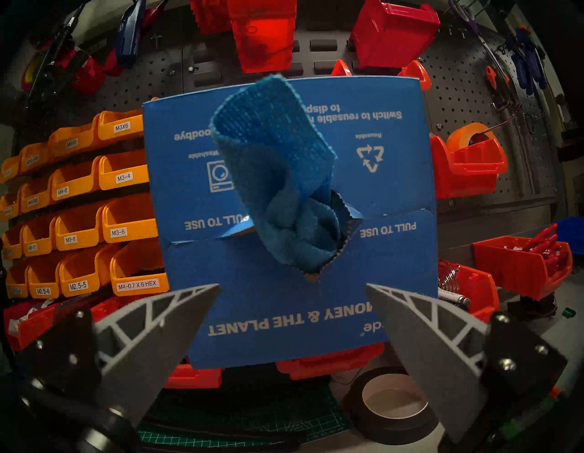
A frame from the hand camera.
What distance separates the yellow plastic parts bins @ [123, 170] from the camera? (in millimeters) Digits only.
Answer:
282
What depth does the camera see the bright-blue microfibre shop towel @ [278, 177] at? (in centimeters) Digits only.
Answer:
9.1
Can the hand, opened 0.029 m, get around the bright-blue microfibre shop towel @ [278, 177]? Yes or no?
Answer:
no
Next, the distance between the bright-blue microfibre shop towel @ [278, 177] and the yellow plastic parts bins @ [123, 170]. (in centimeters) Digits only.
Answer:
30.5
